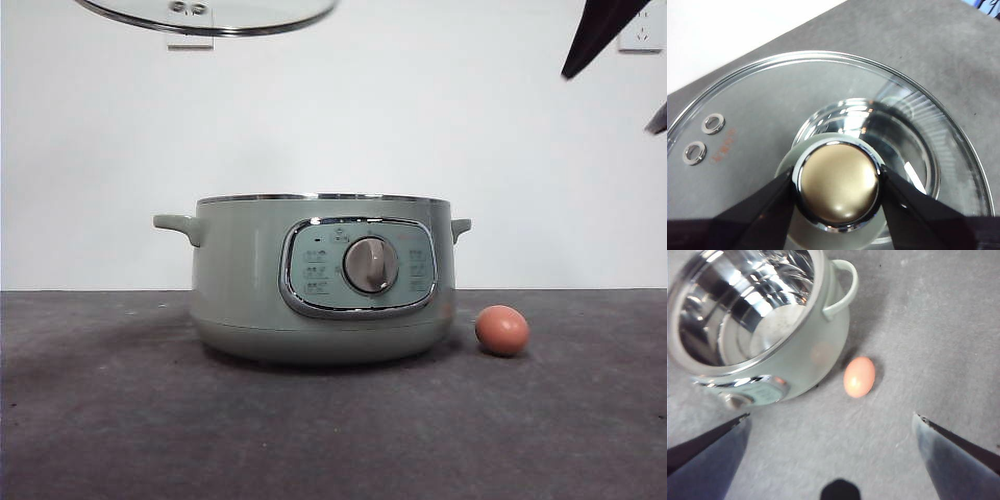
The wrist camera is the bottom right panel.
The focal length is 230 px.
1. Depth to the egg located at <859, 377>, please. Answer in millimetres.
315 millimetres
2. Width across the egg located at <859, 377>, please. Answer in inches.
1.7 inches
